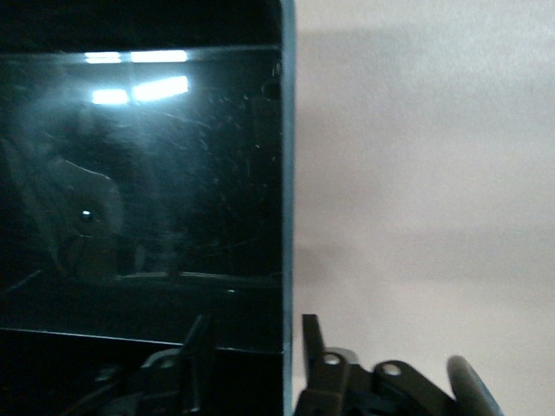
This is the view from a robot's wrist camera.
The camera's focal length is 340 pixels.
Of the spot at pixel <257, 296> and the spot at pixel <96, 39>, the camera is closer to the spot at pixel <96, 39>.
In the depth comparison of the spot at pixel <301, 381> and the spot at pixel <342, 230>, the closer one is the spot at pixel <342, 230>.
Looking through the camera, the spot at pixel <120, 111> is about 19.7 cm away.
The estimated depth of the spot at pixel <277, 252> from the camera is 21.8 cm.
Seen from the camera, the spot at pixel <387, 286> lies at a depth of 22.7 cm.
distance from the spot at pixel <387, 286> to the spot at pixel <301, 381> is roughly 10.0 cm
